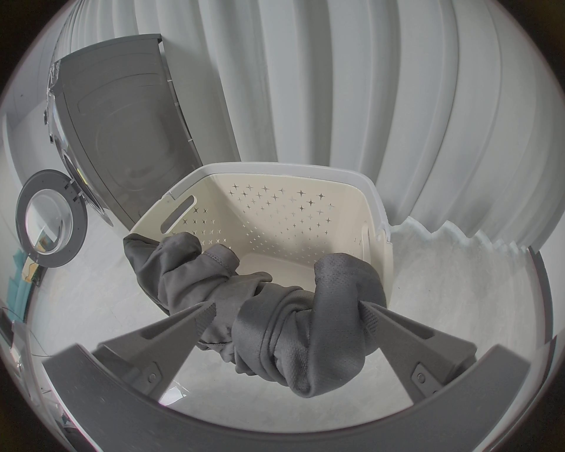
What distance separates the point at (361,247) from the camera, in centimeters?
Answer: It's roughly 21.4 centimeters from the lens.
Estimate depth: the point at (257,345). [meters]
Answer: Maybe 0.095 meters.
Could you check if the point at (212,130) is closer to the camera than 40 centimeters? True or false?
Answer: false
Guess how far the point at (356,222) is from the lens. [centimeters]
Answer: It's 24.7 centimeters away.
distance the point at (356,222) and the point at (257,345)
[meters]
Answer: Best guess: 0.230 meters.
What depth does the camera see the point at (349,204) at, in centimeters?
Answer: Estimated at 25.8 centimeters.
